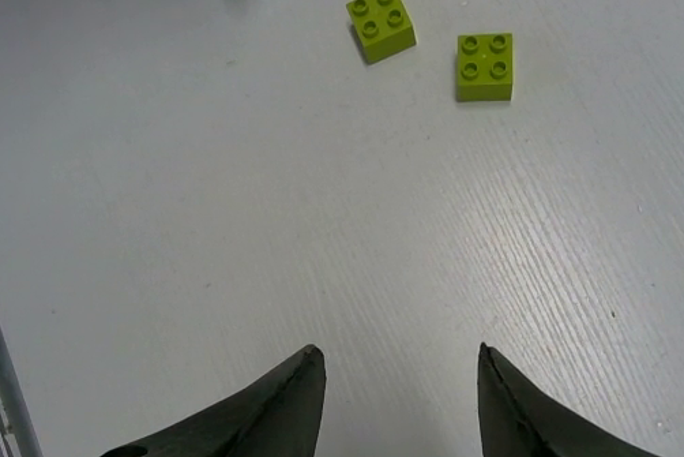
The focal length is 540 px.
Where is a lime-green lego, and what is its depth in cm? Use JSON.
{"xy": [382, 19], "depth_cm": 31.4}
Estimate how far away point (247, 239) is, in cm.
32.3
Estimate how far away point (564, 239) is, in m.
0.304
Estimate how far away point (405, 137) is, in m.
0.322
